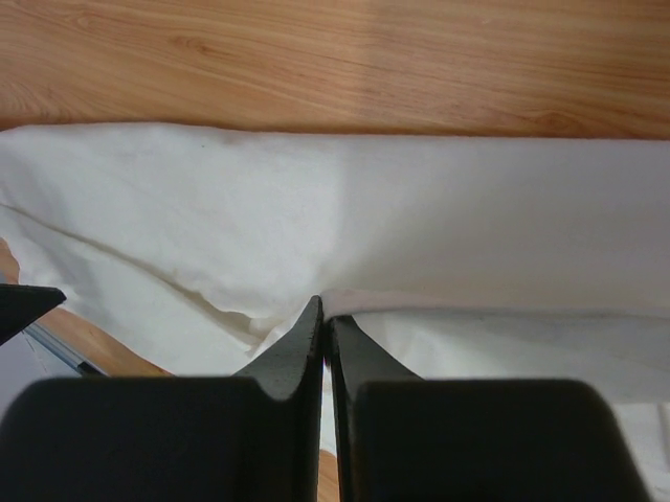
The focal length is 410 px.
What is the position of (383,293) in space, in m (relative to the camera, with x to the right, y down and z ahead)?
(0.023, 0.019, 0.176)

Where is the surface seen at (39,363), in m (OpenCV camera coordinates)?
(-0.546, 0.214, 0.750)

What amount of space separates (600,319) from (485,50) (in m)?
0.094

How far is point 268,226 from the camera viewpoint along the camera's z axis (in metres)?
0.201

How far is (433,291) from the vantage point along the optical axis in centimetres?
16.5

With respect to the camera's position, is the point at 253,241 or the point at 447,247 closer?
the point at 447,247

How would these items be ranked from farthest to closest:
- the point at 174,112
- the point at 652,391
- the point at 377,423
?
the point at 174,112, the point at 652,391, the point at 377,423

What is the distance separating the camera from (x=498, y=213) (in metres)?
0.137

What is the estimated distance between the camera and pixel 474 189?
137 mm

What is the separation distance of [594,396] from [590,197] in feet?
0.350

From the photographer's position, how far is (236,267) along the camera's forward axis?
0.767ft

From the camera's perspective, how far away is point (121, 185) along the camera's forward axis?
258mm

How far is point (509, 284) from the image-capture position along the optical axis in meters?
0.146

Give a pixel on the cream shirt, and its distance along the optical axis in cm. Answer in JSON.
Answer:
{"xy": [419, 208], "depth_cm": 15.1}

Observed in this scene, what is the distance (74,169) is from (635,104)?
314 mm

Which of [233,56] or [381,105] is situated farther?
[233,56]

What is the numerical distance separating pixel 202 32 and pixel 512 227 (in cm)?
14.8

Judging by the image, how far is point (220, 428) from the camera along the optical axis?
0.031 meters
